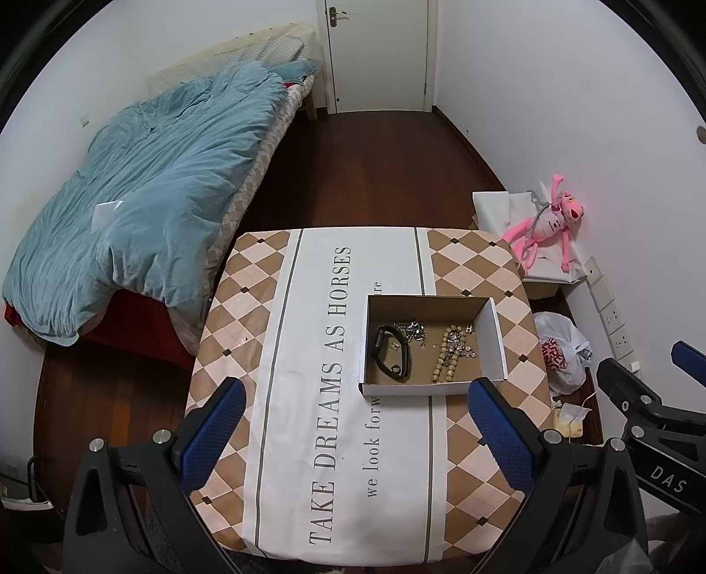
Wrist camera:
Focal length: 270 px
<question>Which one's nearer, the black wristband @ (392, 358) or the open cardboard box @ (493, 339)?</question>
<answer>That's the open cardboard box.</answer>
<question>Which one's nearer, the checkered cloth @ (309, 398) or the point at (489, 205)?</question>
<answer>That's the checkered cloth @ (309, 398).</answer>
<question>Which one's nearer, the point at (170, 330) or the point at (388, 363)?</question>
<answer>That's the point at (388, 363).</answer>
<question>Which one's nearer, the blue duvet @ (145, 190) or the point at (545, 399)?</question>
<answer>That's the point at (545, 399).</answer>
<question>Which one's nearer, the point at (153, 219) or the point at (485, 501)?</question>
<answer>That's the point at (485, 501).</answer>
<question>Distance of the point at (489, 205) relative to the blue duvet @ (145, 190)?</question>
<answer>roughly 108.9 cm</answer>
